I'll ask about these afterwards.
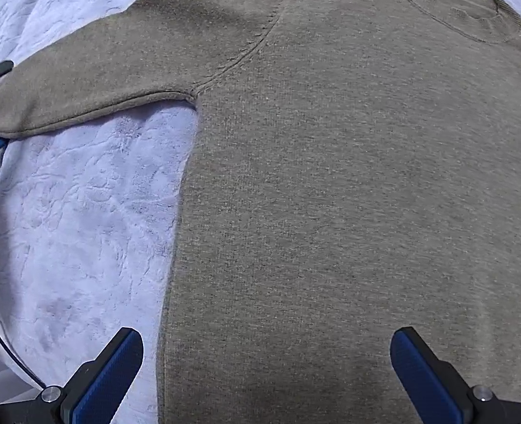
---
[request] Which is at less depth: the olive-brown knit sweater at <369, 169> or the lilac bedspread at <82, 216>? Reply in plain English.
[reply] It's the olive-brown knit sweater.
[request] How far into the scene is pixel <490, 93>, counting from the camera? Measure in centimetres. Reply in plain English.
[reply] It's 18.1 cm away.
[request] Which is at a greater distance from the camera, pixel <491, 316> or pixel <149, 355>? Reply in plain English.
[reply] Pixel <149, 355> is deeper.
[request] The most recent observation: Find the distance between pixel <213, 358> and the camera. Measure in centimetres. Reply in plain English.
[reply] About 16.8 cm.
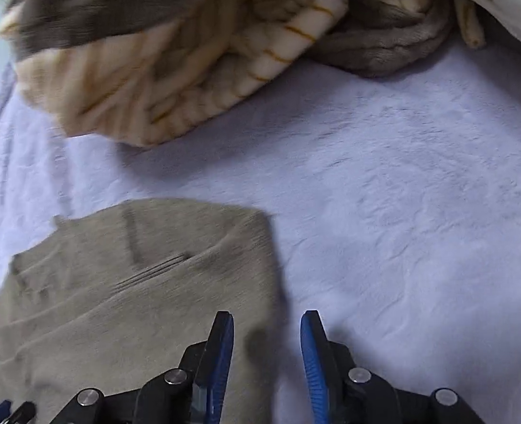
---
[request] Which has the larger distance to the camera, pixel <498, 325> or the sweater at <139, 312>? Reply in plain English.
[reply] The sweater at <139, 312> is the more distant one.
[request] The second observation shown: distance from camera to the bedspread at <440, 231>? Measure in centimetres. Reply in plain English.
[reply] Its depth is about 13.0 cm.
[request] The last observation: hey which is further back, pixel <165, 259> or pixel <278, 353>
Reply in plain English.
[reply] Pixel <165, 259> sits farther back.
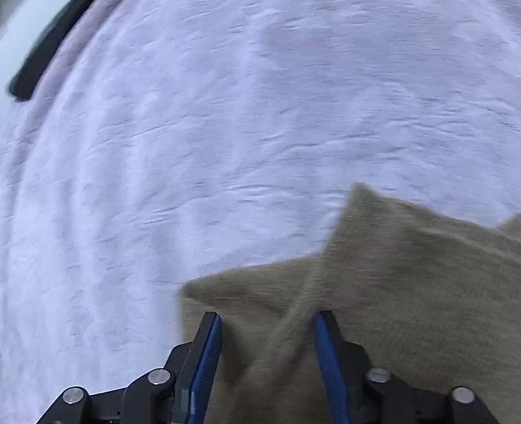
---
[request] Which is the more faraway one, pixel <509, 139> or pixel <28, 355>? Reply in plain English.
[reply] Pixel <28, 355> is further.
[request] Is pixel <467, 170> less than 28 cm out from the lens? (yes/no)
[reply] yes
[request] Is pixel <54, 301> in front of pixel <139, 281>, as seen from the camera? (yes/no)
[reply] no
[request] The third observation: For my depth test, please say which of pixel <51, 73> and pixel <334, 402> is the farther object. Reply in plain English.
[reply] Pixel <51, 73> sits farther back.
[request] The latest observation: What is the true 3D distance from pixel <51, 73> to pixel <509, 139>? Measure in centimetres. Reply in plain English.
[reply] Approximately 56.7 cm.
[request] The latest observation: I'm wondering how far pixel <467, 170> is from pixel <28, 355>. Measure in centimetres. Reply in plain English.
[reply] Best guess: 42.7 cm.
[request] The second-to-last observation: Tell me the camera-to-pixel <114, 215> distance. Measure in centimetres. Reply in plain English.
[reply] It's about 20.2 cm away.
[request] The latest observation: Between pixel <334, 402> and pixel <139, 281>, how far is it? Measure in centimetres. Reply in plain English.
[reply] It's about 15.6 cm.
